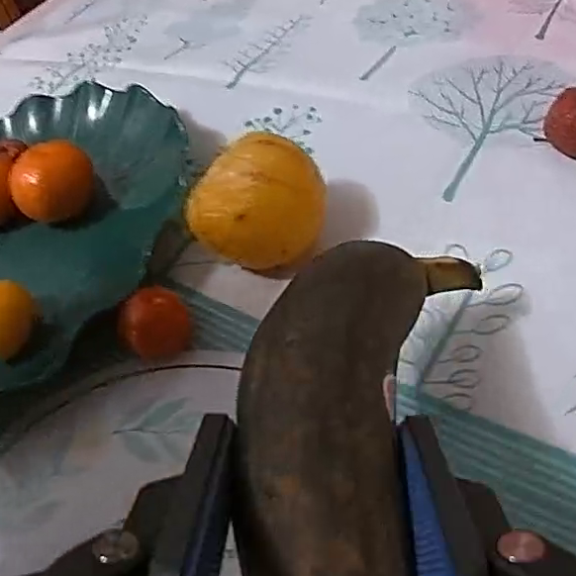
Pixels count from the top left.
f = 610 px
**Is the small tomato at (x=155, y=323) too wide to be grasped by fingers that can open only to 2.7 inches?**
no

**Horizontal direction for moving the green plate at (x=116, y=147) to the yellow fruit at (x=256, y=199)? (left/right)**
right

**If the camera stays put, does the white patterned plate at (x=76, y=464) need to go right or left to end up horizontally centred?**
right

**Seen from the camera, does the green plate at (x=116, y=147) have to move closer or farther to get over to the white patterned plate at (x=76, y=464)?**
closer

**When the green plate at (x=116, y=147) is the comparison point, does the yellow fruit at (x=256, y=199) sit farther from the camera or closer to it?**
closer

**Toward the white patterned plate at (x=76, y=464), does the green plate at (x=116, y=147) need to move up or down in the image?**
down

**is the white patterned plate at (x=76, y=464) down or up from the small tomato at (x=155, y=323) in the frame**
down

